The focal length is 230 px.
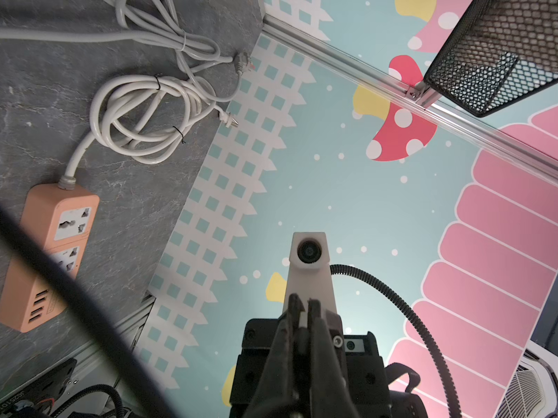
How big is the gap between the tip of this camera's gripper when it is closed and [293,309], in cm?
1.3

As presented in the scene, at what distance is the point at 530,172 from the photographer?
0.545 m

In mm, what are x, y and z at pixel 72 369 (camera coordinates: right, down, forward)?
(-351, 258, 444)

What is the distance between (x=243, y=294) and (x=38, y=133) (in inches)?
19.57

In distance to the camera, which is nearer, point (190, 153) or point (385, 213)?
point (190, 153)

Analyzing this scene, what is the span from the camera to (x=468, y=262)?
564 millimetres

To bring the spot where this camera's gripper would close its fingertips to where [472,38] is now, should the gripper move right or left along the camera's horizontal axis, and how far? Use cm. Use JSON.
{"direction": "right", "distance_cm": 16.7}

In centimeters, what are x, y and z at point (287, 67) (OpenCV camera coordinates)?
(2.7, -35.4, 61.3)

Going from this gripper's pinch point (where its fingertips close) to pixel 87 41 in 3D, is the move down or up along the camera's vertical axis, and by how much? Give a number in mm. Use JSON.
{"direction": "up", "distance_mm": 191}

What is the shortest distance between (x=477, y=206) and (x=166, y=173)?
2.413 ft

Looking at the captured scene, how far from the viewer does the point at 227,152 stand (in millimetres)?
633

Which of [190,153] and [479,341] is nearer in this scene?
[190,153]

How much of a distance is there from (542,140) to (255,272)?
0.757 meters

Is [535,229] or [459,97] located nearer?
[459,97]

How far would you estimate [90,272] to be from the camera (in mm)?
391

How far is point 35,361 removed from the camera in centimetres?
36.9

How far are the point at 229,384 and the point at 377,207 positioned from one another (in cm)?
58.2

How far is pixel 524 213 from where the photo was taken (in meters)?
0.548

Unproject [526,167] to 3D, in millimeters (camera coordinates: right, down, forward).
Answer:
(641, -102, 543)

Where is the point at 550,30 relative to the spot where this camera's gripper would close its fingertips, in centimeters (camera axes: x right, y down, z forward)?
(19.2, -17.2, 5.5)

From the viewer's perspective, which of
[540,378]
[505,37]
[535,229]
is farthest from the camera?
[540,378]

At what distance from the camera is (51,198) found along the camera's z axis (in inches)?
10.17

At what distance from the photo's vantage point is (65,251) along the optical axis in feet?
0.951

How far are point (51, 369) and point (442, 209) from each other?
83.3cm

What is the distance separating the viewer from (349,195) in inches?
23.50

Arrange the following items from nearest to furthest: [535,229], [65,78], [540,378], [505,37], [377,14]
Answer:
[505,37]
[65,78]
[377,14]
[535,229]
[540,378]

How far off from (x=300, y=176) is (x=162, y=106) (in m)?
0.345
